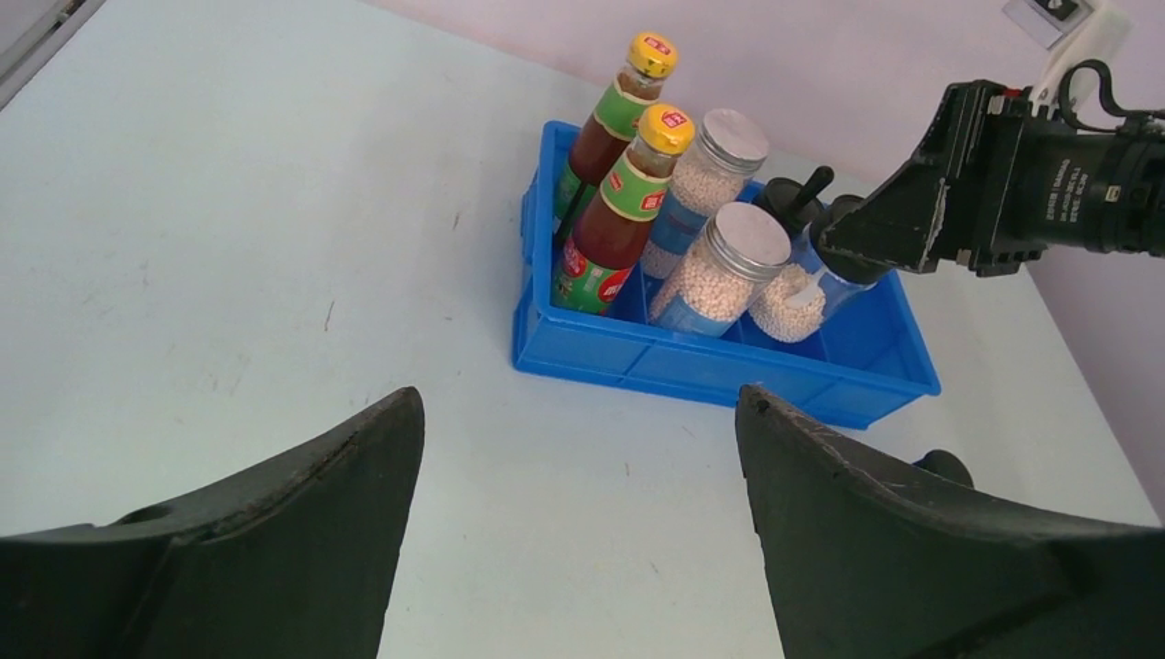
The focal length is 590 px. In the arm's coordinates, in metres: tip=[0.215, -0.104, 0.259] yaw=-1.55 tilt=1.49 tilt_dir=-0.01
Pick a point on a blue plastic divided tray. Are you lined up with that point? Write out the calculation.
Blue plastic divided tray: at (705, 364)
Going straight down, the gripper lands at: (429, 592)
Error right in the picture ≈ 0.171 m
Error up in the picture ≈ 0.159 m
Picture right, in the arm's axes = (cos(yaw), sin(yaw)) = (cos(-1.55), sin(-1.55)) = (0.021, -1.000)
Picture up, in the arm's axes = (-sin(yaw), cos(yaw)) = (1.000, 0.021)
Move = error right × picture right + error up × picture up = 0.171 × (0.021, -1.000) + 0.159 × (1.000, 0.021) = (0.163, -0.168) m
New position = tip + move = (0.215, -0.104) + (0.163, -0.168) = (0.378, -0.272) m
Distance to move = √(0.163² + (-0.168)²) = 0.234 m
Lined up (within 0.02 m)? 0.234 ≥ 0.02, so no
